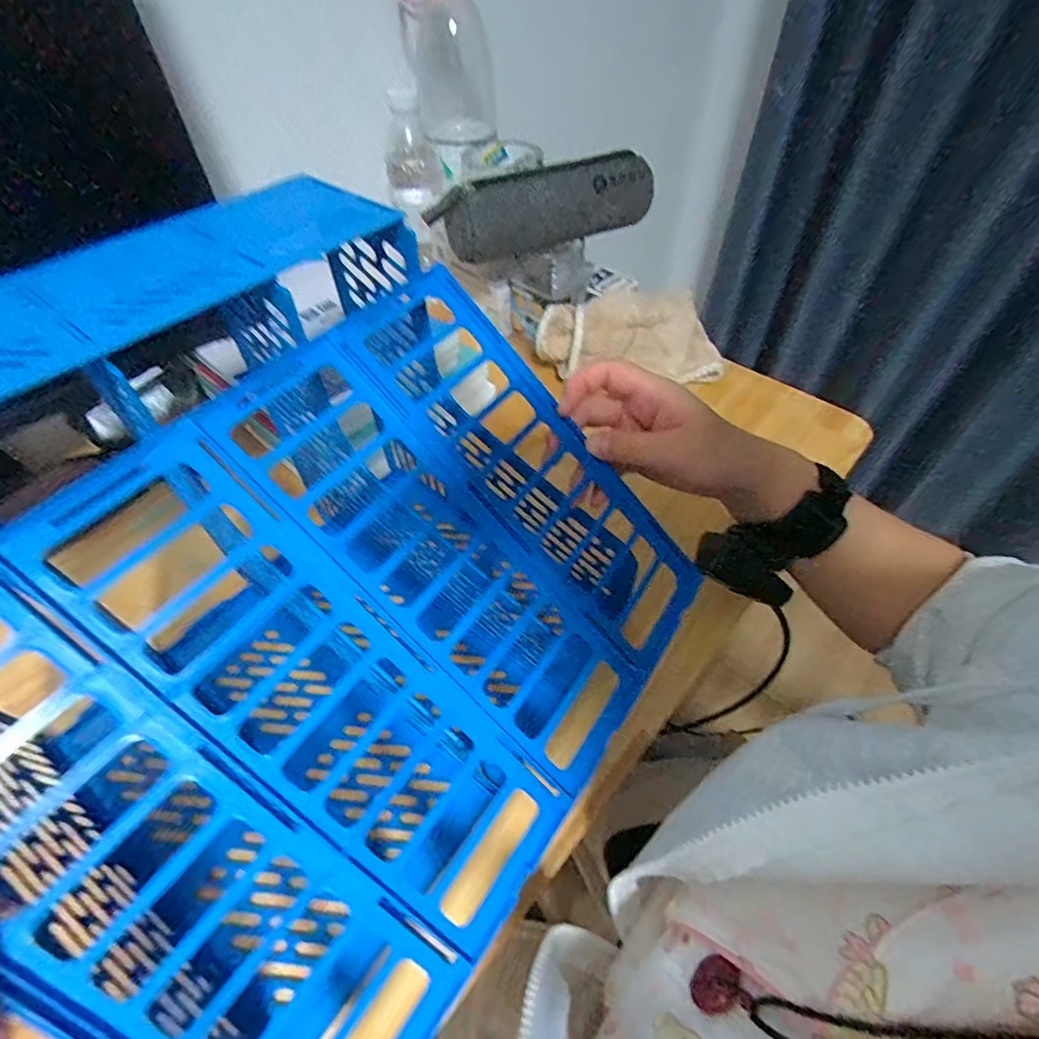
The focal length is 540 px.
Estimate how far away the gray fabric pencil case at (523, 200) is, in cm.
52.2
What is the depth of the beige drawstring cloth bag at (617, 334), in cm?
57.2
